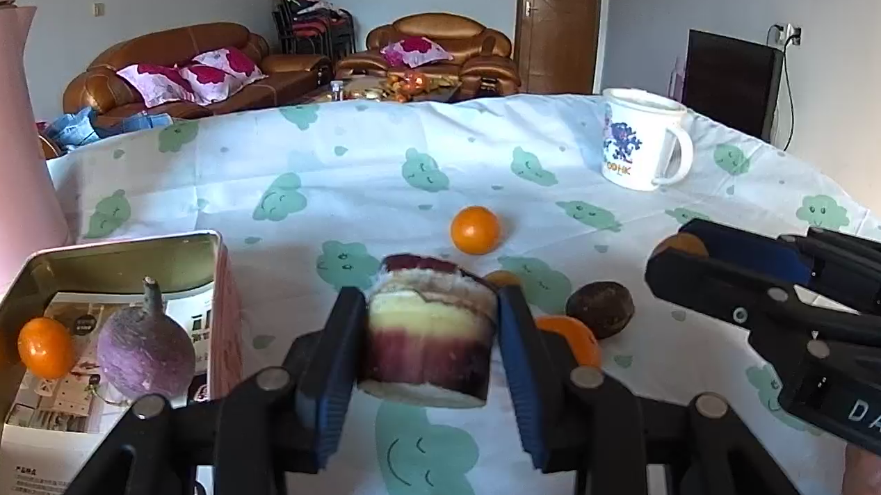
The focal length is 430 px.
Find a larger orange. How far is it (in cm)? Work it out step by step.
Location: (475, 228)
Opposite edges: (450, 230), (500, 230)
Apparent span = 500 − 450 = 50 px
True span ≈ 3.7 cm
Distance = focal length × true span ÷ apparent span = 430 × 3.7 ÷ 50 = 31.8 cm
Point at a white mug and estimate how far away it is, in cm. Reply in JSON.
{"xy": [641, 121], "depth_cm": 39.8}
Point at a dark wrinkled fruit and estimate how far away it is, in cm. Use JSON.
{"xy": [602, 306], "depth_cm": 22.3}
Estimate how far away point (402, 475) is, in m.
0.150
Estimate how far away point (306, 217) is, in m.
0.351
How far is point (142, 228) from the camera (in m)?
0.312
